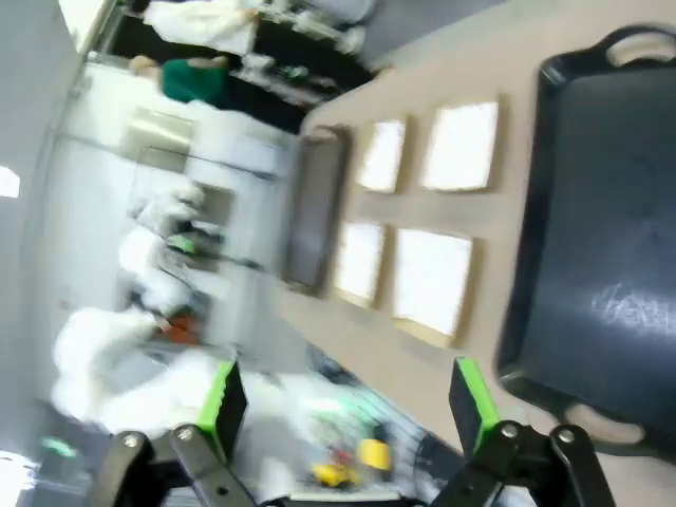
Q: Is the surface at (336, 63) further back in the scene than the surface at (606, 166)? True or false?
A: true
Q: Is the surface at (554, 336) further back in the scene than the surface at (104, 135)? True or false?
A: false
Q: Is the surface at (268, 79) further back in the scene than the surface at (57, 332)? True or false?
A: false
